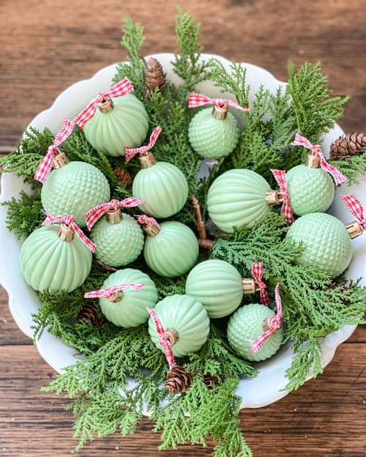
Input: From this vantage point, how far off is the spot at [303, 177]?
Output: I'd say 739 mm.
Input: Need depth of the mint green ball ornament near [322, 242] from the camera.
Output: It's 715 mm away.
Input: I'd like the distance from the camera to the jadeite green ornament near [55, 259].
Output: Estimated at 704 mm.
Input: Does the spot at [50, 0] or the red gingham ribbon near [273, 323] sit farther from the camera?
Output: That would be the spot at [50, 0].
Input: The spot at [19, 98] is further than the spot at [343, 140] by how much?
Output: 168 mm behind.
